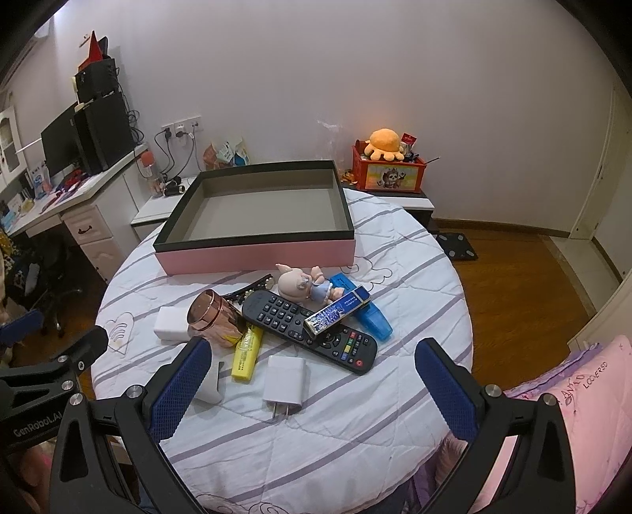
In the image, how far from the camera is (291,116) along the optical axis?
1013mm

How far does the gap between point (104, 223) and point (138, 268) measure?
0.79 meters

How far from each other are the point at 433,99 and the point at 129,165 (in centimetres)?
159.5

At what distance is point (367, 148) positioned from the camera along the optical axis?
1.02 m

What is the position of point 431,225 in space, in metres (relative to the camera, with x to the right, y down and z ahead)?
(0.607, -0.231, 1.109)

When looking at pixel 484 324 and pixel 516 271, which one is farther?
pixel 516 271

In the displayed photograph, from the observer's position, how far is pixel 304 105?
973 mm

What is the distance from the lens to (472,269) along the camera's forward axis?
4.180 ft

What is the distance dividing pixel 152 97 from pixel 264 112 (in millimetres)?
645

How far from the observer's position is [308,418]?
198 millimetres

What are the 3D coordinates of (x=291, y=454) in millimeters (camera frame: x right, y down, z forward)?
(-18, 165, 174)

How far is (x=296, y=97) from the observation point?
0.94m

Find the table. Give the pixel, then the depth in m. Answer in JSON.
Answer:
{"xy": [316, 454], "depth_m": 0.173}

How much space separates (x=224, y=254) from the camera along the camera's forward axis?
1.016 feet

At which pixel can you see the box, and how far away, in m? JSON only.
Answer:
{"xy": [257, 253], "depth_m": 0.311}

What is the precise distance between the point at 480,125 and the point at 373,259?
1379mm

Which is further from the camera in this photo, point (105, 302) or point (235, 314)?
point (105, 302)

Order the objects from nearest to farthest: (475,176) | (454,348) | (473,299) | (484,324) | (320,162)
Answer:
(454,348)
(320,162)
(484,324)
(473,299)
(475,176)

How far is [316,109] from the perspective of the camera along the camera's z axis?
98.8cm
